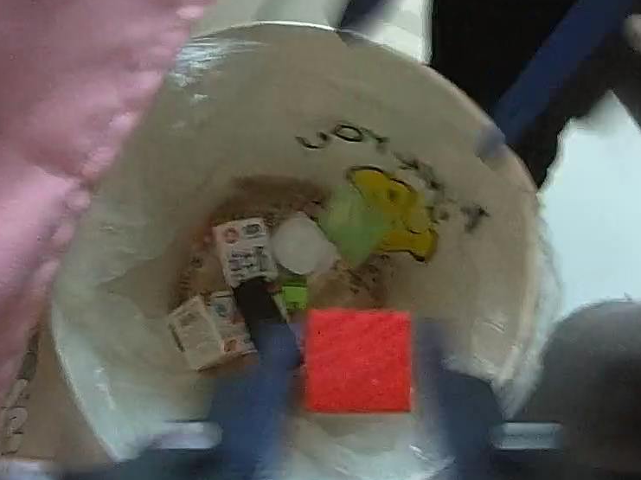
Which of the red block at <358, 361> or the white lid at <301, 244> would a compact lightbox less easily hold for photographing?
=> the white lid
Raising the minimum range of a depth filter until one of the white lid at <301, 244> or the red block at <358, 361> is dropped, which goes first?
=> the red block
